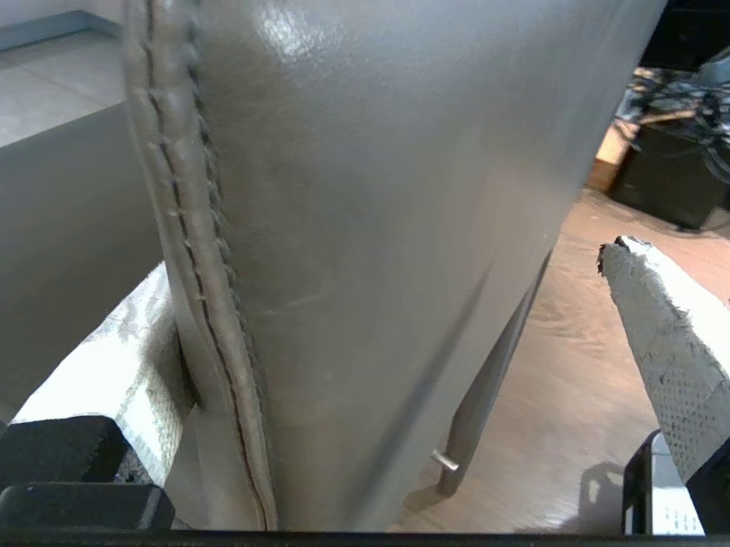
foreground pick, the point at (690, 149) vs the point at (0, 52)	the point at (690, 149)
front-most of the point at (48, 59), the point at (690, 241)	the point at (690, 241)
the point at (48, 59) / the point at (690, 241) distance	231 cm
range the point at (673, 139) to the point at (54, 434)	153 cm
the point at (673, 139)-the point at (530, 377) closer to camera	the point at (530, 377)
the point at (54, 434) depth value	8 cm
